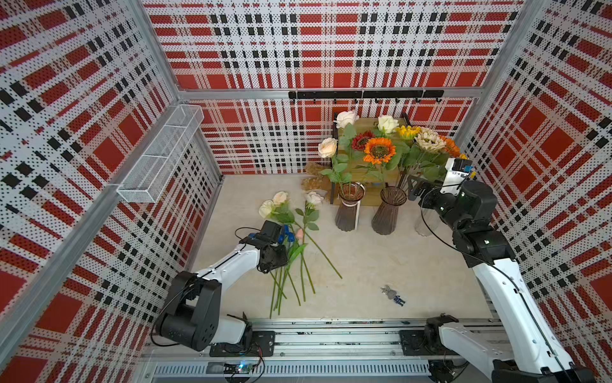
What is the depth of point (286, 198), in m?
1.107
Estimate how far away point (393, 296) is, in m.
0.829
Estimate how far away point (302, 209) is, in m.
1.092
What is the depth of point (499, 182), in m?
0.872
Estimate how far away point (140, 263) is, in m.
0.734
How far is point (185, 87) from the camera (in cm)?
90.4
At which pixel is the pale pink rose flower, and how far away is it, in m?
(346, 119), 0.796 m
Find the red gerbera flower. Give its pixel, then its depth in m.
(358, 141), 0.792 m
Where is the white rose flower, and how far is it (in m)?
(387, 124), 0.801 m
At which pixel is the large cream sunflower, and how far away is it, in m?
(428, 138), 0.754 m
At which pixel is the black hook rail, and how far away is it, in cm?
(309, 94), 90.2 cm
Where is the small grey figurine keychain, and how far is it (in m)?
(391, 294), 0.835 m
